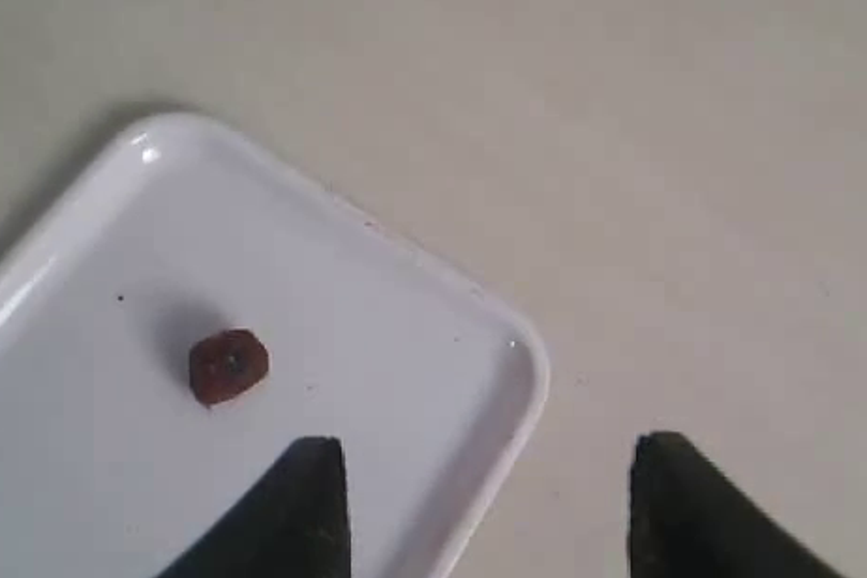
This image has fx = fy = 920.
Question: Suppose you drive the end effector forward by 30 centimeters. Would you still come up short of the date?
Options: No | Yes
Answer: No

Question: I'm aiming for the date: left or right from here?
Options: right | left
Answer: left

